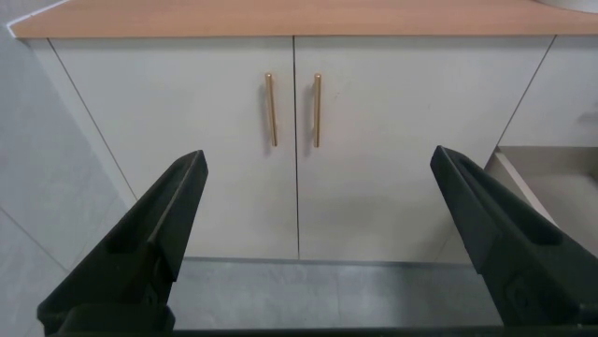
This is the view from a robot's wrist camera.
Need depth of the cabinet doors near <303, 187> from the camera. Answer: Around 0.639 m
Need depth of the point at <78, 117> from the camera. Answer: Around 0.523 m
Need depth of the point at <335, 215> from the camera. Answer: Around 0.703 m
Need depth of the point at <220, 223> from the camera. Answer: Around 0.721 m
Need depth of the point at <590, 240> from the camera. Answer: Around 0.603 m
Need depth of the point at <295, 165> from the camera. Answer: Around 0.596 m
